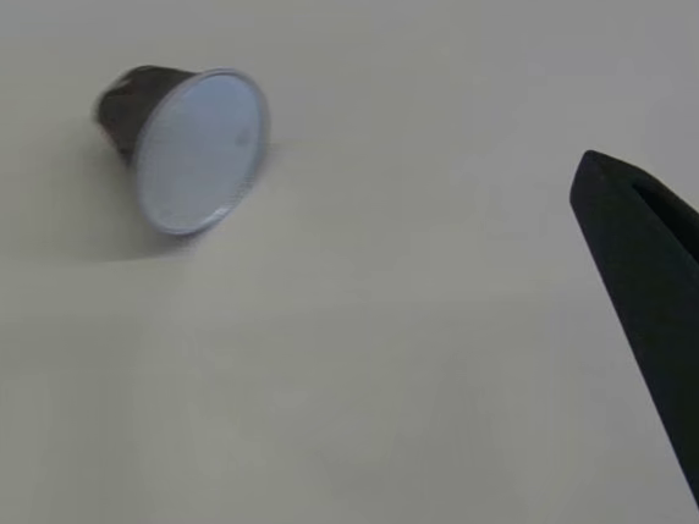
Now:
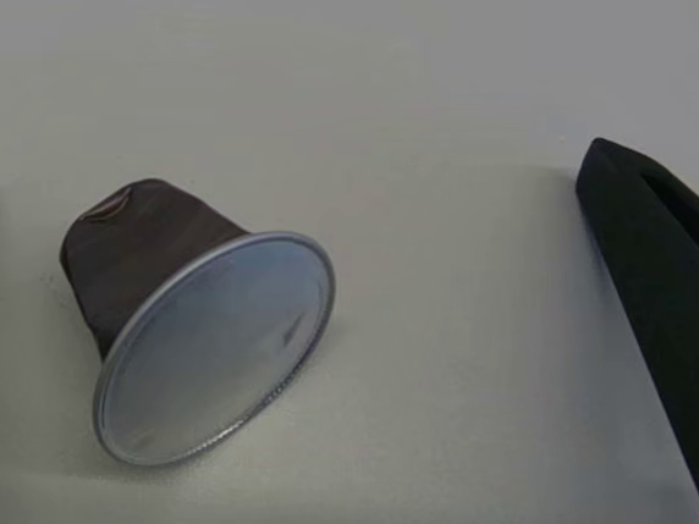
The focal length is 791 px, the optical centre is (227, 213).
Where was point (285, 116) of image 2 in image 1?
[217, 38]
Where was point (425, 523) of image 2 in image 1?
[338, 246]
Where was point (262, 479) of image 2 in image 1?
[238, 241]
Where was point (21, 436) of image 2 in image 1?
[86, 244]
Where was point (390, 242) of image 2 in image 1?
[294, 99]
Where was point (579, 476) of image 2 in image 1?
[425, 206]
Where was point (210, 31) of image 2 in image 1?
out of view
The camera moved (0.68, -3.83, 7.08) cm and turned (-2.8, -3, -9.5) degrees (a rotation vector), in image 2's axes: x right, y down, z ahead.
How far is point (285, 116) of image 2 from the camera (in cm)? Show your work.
Match in image 1: (217, 38)
Lens distortion: small
Without the rotation = (217, 38) rotated by (2.8, 3, 9.5) degrees = (291, 1)
Shift in y = 1 - 116 = -115 px
Pixels from centre = 1 - 213 = -212 px
Depth = (focal length * move down - pixels from centre * move ahead) / shift = (791 * (-3.83) - (-212) * 7.08) / (-115) = (-3029.53 - (-1500.96)) / (-115) = -1528.57 / (-115) = 13.3 cm
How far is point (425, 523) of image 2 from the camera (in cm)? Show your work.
Match in image 1: (338, 246)
Lens distortion: small
Without the rotation = (338, 246) rotated by (2.8, 3, 9.5) degrees = (376, 229)
Shift in y = 229 - 523 = -294 px
Pixels from centre = 229 - 213 = 16 px
Depth = (focal length * move down - pixels from centre * move ahead) / shift = (791 * (-3.83) - 16 * 7.08) / (-294) = (-3029.53 - 113.28) / (-294) = -3142.81 / (-294) = 10.7 cm
